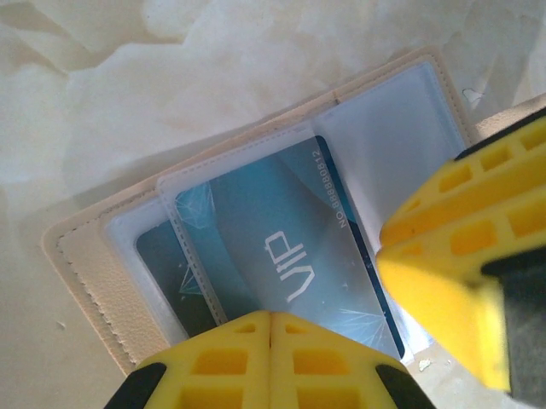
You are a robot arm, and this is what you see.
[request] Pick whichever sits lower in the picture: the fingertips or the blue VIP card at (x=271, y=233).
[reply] In the picture, the fingertips appear lower than the blue VIP card at (x=271, y=233).
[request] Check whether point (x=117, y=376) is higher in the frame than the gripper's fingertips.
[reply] No.
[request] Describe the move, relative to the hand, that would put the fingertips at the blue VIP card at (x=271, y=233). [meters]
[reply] About 0.000 m right, 0.021 m up and 0.018 m forward.
